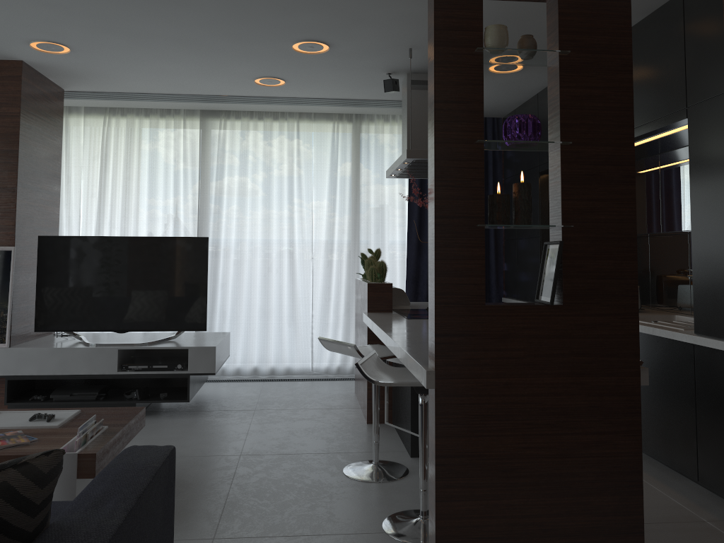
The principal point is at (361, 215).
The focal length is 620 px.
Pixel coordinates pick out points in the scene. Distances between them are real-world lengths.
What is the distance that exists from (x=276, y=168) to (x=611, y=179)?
170 inches

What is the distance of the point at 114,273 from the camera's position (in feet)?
15.2

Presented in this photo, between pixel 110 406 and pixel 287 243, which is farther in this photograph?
pixel 287 243

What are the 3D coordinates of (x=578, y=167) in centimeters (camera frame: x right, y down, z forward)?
(76, -17, 220)

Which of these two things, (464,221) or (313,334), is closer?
(464,221)

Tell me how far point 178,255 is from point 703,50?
3623 mm

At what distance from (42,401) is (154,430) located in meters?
0.91

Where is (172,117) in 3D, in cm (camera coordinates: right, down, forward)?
(-185, -96, 609)

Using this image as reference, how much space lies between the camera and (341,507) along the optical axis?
2.85 metres

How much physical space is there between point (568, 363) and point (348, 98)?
12.6 feet

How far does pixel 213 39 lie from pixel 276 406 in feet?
8.96

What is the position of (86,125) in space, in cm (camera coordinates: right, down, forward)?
(-265, -87, 600)

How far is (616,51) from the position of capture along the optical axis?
2.24m

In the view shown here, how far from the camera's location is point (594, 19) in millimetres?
2243

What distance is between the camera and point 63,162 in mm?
5970

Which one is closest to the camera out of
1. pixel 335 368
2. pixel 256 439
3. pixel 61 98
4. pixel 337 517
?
pixel 337 517

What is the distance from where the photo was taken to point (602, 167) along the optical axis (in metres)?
2.21

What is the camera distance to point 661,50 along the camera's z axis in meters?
3.47

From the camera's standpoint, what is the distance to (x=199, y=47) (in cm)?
422

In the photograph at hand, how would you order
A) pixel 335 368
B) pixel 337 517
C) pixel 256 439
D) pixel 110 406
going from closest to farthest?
pixel 337 517 → pixel 256 439 → pixel 110 406 → pixel 335 368

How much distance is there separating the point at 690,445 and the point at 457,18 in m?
2.49

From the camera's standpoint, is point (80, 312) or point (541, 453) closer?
point (541, 453)

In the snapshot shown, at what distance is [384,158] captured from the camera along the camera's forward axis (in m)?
6.25
